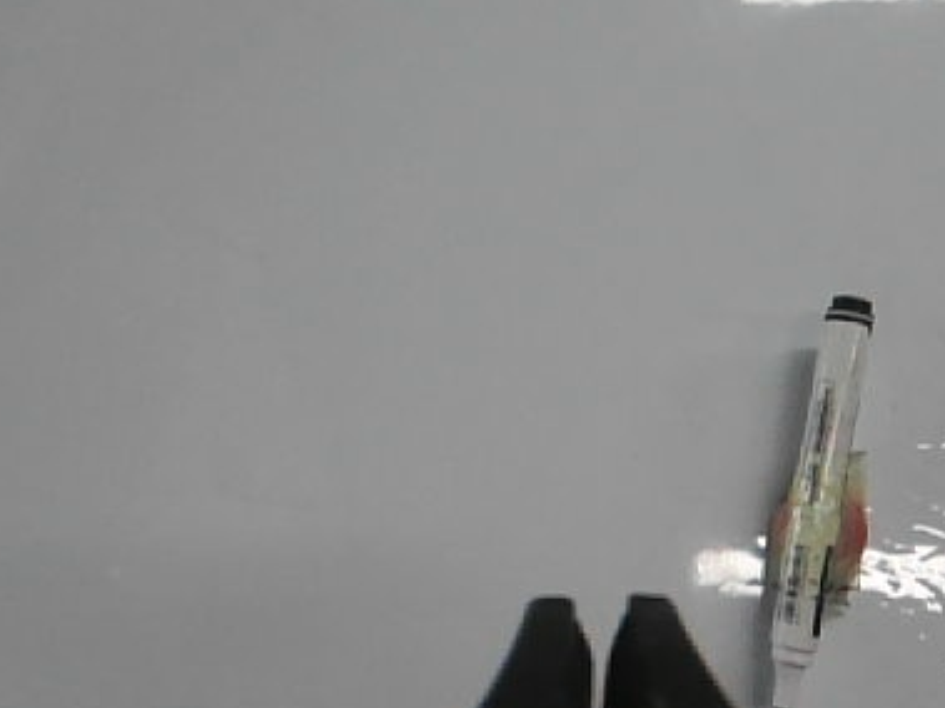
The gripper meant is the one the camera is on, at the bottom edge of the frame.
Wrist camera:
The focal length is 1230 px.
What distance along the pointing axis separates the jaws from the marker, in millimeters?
240 mm along the approach axis.
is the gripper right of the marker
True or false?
False.
